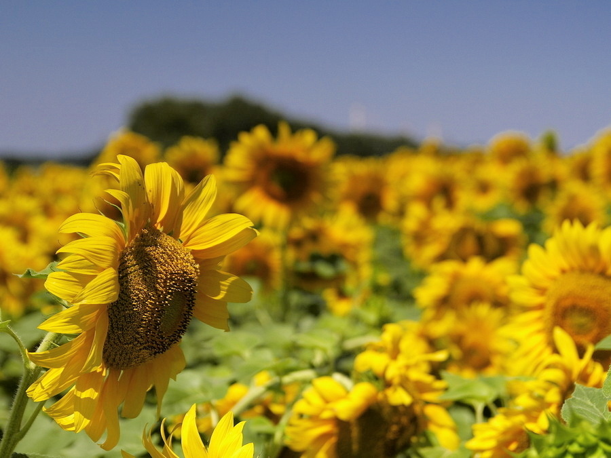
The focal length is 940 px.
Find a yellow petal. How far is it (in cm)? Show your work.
Location: (134, 195)
Edge pixels: (128, 156), (138, 231)
Span in the image = √((138 − 128)² + (231 − 156)²) = 76 px
True span ≈ 6.7 cm
Distance from the camera = focal length × true span / span in the image = 940 × 6.7 / 76 = 82.9 cm
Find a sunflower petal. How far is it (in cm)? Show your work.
Location: (220, 236)
Edge pixels: (186, 247), (252, 224)
Span in the image = √((252 − 186)² + (247 − 224)²) = 70 px
True span ≈ 6.7 cm
Distance from the camera = focal length × true span / span in the image = 940 × 6.7 / 70 = 90.0 cm
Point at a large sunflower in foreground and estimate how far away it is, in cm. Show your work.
Location: (136, 296)
Edge pixels: (68, 430), (211, 176)
Span in the image = √((211 − 68)² + (430 − 176)²) = 291 px
True span ≈ 26.1 cm
Distance from the camera = focal length × true span / span in the image = 940 × 26.1 / 291 = 84.3 cm
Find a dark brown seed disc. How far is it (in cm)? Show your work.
Location: (150, 300)
Edge pixels: (128, 368), (169, 236)
Span in the image = √((169 − 128)² + (368 − 236)²) = 138 px
True span ≈ 12.4 cm
Distance from the camera = focal length × true span / span in the image = 940 × 12.4 / 138 = 84.5 cm
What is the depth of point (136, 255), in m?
0.84
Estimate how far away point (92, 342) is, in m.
0.80
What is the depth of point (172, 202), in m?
0.88
